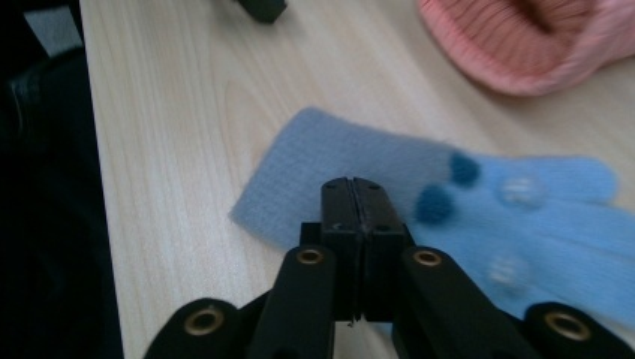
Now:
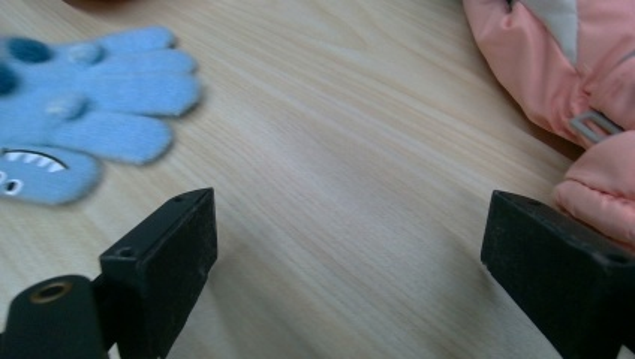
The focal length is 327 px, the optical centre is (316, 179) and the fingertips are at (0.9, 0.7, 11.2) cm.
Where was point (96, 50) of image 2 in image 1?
[540, 194]
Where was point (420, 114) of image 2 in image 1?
out of view
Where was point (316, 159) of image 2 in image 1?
out of view
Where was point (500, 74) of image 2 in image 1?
out of view
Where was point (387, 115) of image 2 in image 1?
out of view
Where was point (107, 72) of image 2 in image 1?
[550, 231]
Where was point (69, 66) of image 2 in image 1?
[502, 205]
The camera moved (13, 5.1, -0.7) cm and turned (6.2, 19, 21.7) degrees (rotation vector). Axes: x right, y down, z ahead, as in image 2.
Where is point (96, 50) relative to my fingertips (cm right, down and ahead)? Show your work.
Match in image 1: (540, 194)
Lens distortion: small
Without the rotation = (540, 194) rotated by (-6.2, -19, -21.7) degrees = (406, 171)
Shift in x = 406 - 96 = 310 px
Pixels from centre = 406 - 316 = 90 px
Depth = (focal length × move right - pixels from centre × move ahead) / shift = (327 × 13 - 90 × (-0.7)) / 310 = (4251 - (-63)) / 310 = 4314 / 310 = 13.9 cm
Right of the camera ≈ -9.5 cm
Down from the camera ≈ -5.6 cm
From the fingertips = (right, down, depth) - fingertips = (-9.5, -5.6, 13.9) - (0.9, 0.7, 11.2) = (-10.4, -6.3, 2.7) cm
Would the fingertips close on that exact spot? no
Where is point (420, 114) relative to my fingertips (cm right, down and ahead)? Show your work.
Match in image 1: out of view, so can't triangulate
Depth by eye ≈ 13.5 cm
Right of the camera = (x - centre x) × depth / focal length = (420 - 316) × 13.5 / 327 = 4.3 cm
Down from the camera = (y - centre y) × depth / focal length = (114 - 179) × 13.5 / 327 = -2.7 cm
From the fingertips = (right, down, depth) - fingertips = (4.3, -2.7, 13.5) - (0.9, 0.7, 11.2) = (3.4, -3.4, 2.3) cm
Would the fingertips close on that exact spot? no
